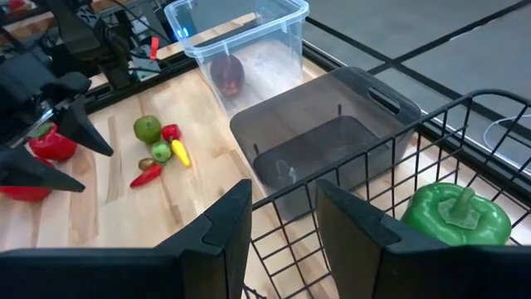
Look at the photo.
Which side of the fingers is the dark bin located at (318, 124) on, and how far over? Roughly is fine. Reply in plain English.
Answer: Just about 72mm to the right.
From the fingertips, how far forward (along the gripper axis) is the dark bin? Roughly is fine. Reply in plain English.
Answer: 307mm more.
my fingertips and the green pepper: how far apart? Roughly is fine. Reply in plain English.
Answer: The fingertips are 180mm from the green pepper.
